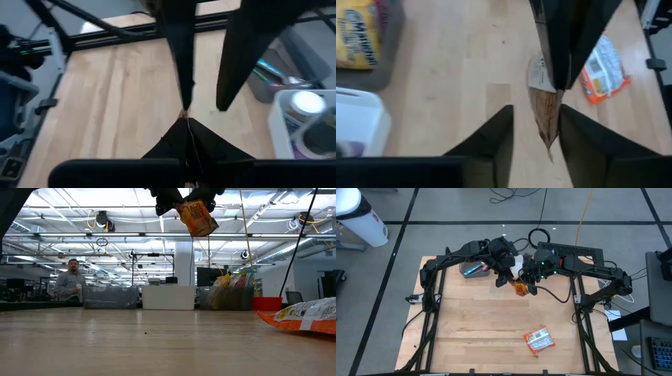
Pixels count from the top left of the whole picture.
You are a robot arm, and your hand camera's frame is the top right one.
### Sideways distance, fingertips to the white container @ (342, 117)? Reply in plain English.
My estimate is 28.1 centimeters left.

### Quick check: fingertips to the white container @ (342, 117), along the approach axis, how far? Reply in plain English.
The white container @ (342, 117) is 18.4 centimeters ahead.

